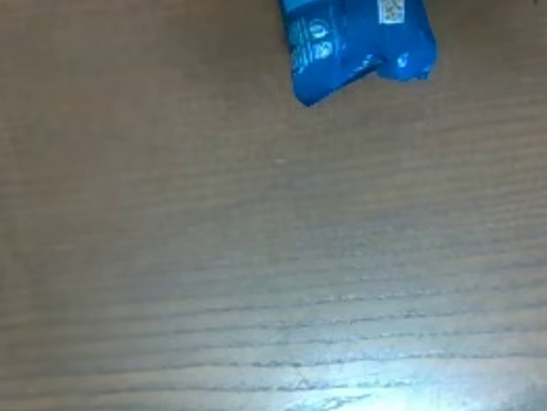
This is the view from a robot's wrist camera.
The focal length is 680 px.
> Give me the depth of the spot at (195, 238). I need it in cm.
27.8
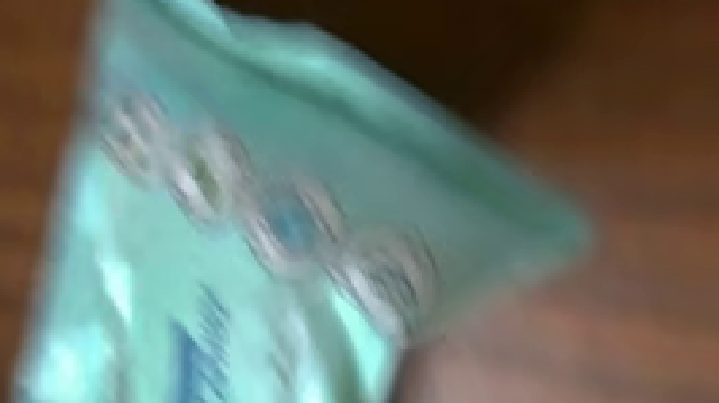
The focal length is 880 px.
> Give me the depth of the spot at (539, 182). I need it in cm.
15.0
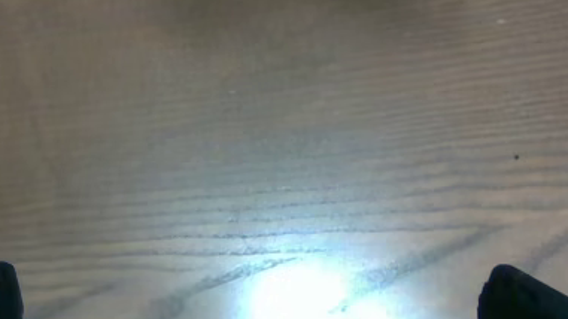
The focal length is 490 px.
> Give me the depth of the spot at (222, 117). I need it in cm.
27.1
